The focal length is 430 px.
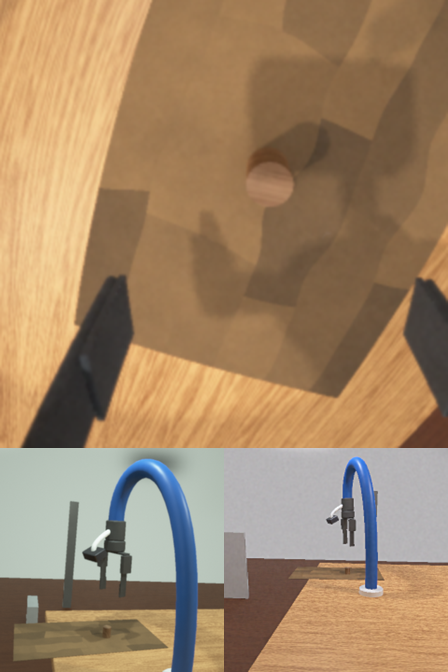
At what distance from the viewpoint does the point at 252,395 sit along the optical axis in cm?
33.8

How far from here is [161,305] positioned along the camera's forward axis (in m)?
0.30

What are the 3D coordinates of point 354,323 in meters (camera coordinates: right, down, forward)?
(0.096, 0.073, 0.301)

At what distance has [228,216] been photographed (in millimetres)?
272

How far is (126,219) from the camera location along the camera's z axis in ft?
0.91

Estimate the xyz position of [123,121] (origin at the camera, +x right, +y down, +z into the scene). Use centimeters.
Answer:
(-6.1, -6.2, 25.0)

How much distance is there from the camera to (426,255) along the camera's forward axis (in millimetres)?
275

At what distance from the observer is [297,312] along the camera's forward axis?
299 millimetres

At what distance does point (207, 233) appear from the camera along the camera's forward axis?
0.28 m

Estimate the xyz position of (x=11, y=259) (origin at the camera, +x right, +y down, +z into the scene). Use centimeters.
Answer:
(-16.0, 2.4, 29.6)

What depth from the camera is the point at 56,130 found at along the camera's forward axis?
10.03 inches

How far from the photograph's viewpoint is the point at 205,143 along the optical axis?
0.831 ft
